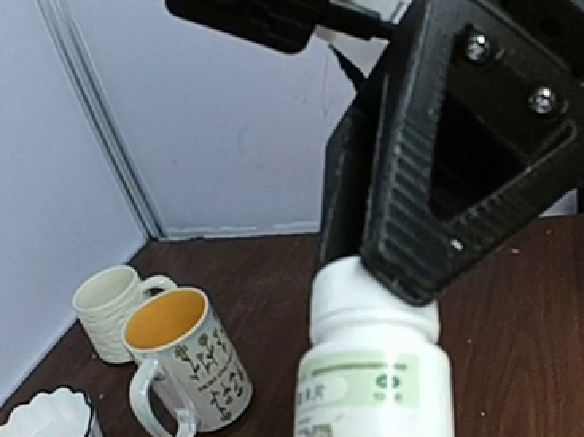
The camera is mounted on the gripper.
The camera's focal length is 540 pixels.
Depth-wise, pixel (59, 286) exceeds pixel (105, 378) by 16.1 centimetres.
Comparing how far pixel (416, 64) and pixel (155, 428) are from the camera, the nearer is pixel (416, 64).
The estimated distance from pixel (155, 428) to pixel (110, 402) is 17.8 centimetres.
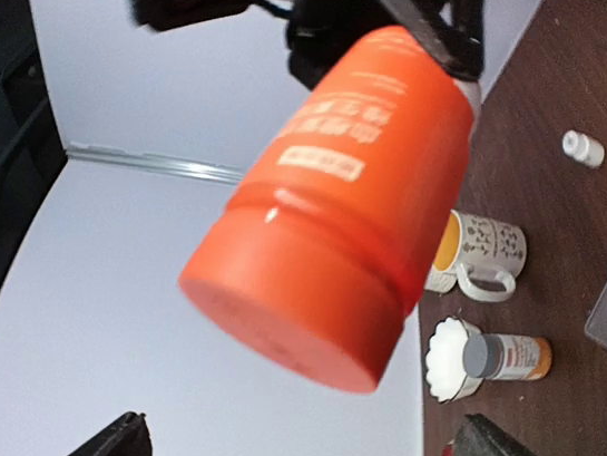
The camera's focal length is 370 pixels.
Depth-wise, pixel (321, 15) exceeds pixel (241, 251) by 8.6 centimetres.
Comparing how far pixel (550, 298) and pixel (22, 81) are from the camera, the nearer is pixel (550, 298).
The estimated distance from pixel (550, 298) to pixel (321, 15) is 42.5 centimetres.
